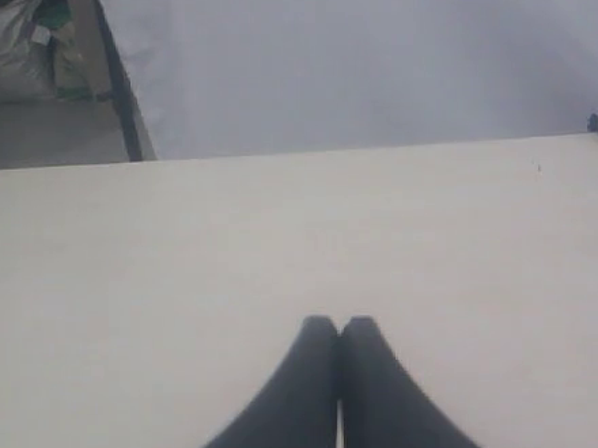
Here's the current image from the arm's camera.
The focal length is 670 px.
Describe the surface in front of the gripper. It is a broad, flat, pale off-white surface that looks like a tabletop and is mostly bare.
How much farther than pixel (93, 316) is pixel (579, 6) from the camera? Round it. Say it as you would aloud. twenty-five centimetres
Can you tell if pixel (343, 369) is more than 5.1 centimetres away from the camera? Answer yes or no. yes
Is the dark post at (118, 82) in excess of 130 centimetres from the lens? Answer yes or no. no
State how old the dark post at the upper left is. The photo shows a dark post at the upper left, but I can't tell its age from it.
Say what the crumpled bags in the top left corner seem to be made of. Plastic, by the look of it
